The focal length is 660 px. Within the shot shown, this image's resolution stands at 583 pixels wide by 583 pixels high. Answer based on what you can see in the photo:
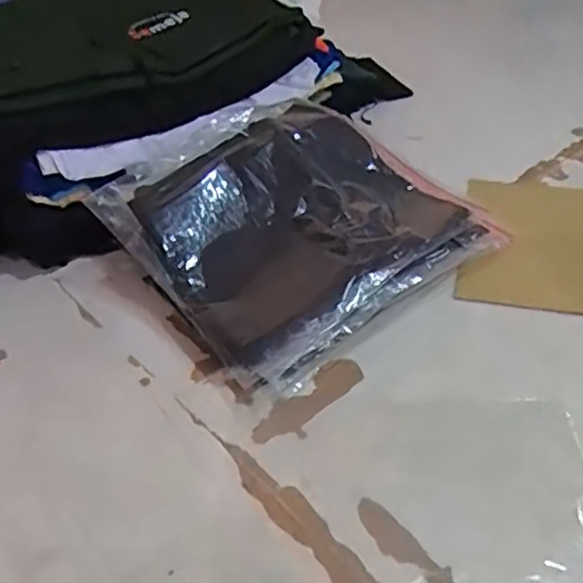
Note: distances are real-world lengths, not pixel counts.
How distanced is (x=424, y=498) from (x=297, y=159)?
384 mm

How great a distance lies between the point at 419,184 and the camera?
80.3 cm

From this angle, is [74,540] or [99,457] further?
[99,457]

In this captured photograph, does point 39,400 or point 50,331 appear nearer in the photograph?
point 39,400

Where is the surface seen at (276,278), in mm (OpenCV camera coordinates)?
(-14, -13, 635)

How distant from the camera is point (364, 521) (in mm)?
503

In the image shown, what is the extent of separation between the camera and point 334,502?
1.696 ft

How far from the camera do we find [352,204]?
707 millimetres

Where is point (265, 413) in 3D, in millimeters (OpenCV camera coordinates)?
(-24, 110, 593)

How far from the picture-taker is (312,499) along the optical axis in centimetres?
52.3

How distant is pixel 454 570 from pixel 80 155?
0.558 metres

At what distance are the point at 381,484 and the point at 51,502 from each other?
266 mm

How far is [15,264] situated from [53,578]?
39.7 centimetres

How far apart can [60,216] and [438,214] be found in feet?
1.409

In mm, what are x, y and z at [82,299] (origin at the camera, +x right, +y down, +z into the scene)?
(-228, 9, 722)

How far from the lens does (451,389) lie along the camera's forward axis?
0.596m

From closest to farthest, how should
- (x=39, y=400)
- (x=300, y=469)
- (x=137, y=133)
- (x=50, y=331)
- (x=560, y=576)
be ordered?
(x=560, y=576) → (x=300, y=469) → (x=39, y=400) → (x=50, y=331) → (x=137, y=133)

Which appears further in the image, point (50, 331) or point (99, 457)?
point (50, 331)

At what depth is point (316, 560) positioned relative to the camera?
0.480m

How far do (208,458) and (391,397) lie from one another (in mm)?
172

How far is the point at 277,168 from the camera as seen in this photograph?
71.2 centimetres

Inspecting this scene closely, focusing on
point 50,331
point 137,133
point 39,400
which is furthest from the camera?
point 137,133

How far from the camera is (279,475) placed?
54.3 cm
